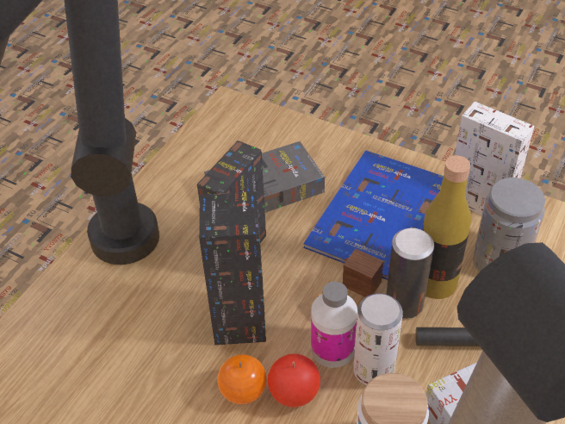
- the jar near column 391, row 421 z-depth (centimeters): 88.2
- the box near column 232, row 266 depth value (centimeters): 97.3
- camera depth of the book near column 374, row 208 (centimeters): 124.1
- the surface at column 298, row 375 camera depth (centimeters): 98.8
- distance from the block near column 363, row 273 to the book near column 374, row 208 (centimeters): 16.3
